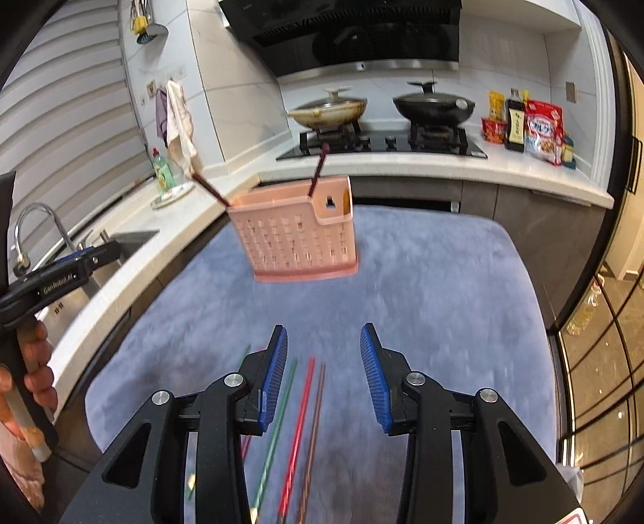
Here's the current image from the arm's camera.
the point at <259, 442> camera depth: 22.7cm.
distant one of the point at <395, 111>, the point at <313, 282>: The point at <395, 111>.
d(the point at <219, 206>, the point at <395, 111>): 95.5cm.
